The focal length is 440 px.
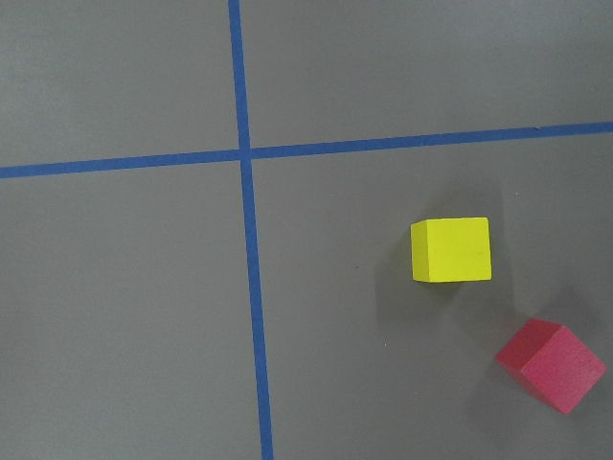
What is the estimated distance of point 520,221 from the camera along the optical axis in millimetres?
398

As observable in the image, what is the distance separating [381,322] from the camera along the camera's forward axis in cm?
38.9

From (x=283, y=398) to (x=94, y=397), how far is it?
161 millimetres

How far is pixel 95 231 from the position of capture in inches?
15.28

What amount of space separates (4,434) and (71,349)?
0.301 feet

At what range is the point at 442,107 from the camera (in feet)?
1.32

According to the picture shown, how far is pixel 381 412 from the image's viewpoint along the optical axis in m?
0.39

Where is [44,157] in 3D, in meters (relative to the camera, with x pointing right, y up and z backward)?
(-0.231, 0.066, -0.391)

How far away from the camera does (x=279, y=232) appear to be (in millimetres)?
391

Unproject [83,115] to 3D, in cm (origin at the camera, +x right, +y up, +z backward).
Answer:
(-19.8, 10.4, -39.4)

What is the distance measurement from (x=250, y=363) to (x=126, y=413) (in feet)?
0.37

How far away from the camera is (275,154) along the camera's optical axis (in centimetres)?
39.5

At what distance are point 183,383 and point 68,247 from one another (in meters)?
0.15

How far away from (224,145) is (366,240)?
0.15 meters

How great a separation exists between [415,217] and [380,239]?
1.44 inches

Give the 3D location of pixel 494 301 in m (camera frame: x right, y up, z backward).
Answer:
(0.166, -0.061, -0.393)

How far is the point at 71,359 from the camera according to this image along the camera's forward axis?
0.38m

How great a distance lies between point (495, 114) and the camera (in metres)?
0.40
